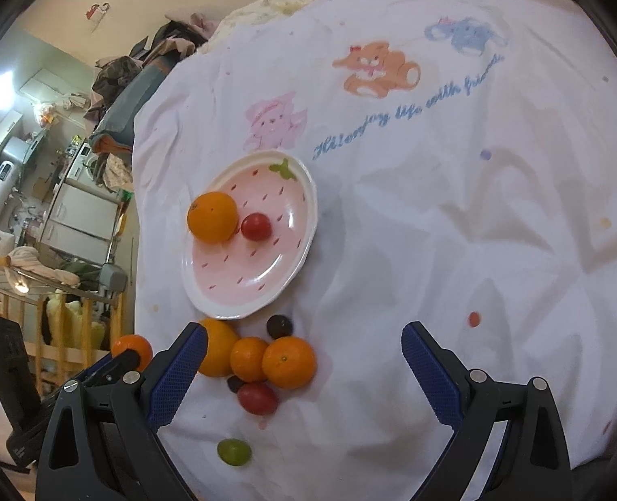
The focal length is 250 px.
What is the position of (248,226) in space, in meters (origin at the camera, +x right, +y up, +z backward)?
(-0.062, 0.025, -0.253)

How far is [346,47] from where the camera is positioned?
0.292 meters

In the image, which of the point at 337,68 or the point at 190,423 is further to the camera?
the point at 337,68

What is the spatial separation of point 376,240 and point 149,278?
1.036 ft

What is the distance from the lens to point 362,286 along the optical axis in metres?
0.186

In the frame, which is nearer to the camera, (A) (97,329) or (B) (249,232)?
(B) (249,232)

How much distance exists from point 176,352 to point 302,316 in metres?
0.142

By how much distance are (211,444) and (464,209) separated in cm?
33.1

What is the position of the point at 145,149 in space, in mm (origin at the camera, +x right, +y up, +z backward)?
(-365, 231, -441)

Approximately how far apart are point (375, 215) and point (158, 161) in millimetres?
475

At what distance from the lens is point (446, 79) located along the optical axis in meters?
0.198

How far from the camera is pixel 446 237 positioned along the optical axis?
169 millimetres

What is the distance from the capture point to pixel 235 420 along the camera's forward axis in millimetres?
197

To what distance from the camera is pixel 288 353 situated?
182 mm

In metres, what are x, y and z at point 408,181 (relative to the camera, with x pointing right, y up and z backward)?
(0.085, 0.058, -0.194)

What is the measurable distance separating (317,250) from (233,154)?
0.217 meters

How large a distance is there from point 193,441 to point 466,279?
0.318 meters

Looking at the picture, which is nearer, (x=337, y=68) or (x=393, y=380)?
(x=393, y=380)

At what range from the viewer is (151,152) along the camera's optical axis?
0.446 m

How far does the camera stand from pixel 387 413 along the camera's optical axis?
0.133 metres

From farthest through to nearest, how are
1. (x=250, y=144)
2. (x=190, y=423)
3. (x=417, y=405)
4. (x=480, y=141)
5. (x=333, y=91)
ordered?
(x=250, y=144), (x=333, y=91), (x=190, y=423), (x=480, y=141), (x=417, y=405)

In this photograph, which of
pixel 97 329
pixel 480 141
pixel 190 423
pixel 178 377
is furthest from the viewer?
pixel 97 329

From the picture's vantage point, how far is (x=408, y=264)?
6.73 inches
